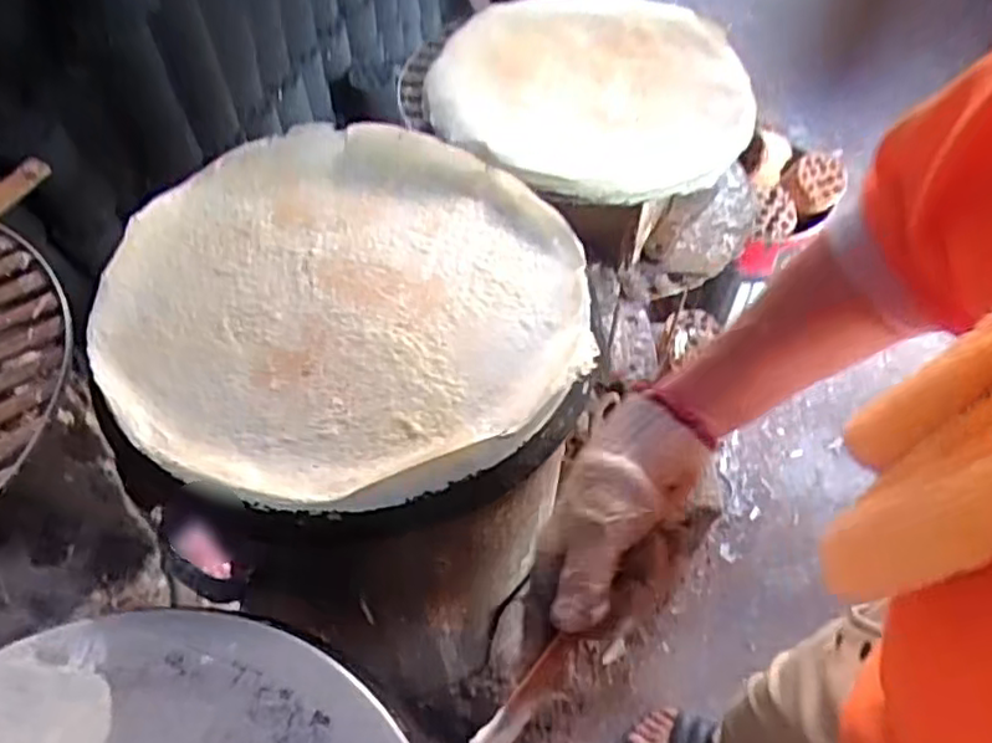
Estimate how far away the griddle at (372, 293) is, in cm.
62.0
